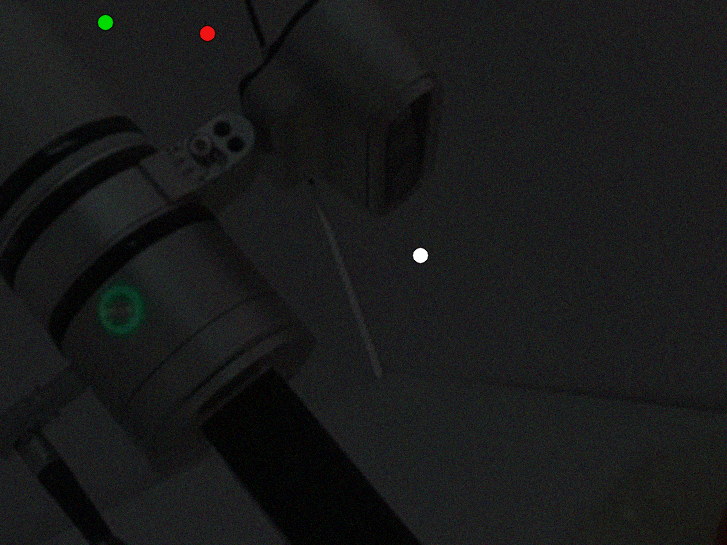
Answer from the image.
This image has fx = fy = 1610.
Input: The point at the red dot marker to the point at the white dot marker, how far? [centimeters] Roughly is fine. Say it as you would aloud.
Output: Twenty centimetres
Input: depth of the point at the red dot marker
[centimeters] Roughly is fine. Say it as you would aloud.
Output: One hundred three centimetres
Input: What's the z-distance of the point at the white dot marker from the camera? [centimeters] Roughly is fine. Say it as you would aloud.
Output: Ninety-nine centimetres
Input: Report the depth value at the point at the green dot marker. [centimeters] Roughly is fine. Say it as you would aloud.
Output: Ninety-nine centimetres
